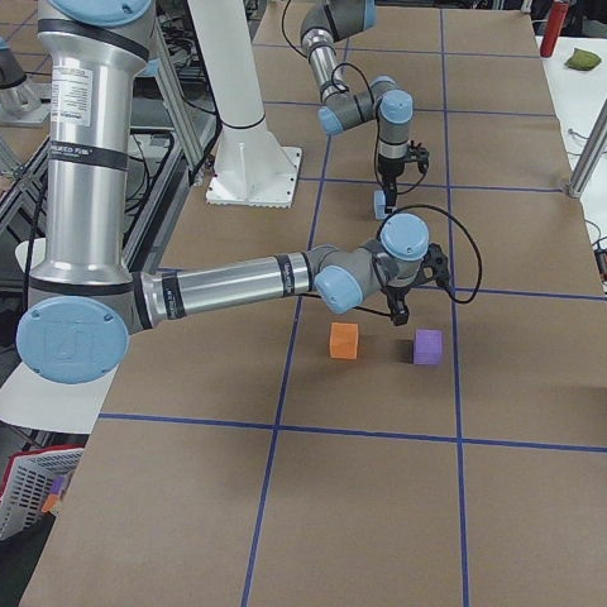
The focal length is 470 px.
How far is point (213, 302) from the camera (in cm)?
77.3
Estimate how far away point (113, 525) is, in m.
0.911
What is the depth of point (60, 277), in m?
0.555
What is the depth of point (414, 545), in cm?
88.9
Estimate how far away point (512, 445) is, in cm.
99.8
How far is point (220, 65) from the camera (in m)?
1.122
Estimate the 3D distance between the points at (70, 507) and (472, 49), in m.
2.063
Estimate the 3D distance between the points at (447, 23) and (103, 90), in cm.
192.1
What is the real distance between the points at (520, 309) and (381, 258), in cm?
60.4
